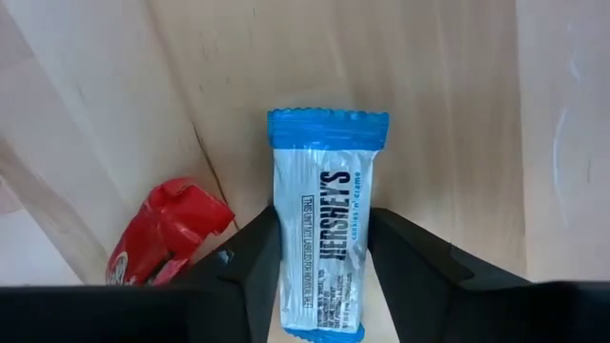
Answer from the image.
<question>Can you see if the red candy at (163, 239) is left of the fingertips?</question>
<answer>yes</answer>
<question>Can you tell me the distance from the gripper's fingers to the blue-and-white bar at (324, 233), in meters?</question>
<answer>0.015 m</answer>
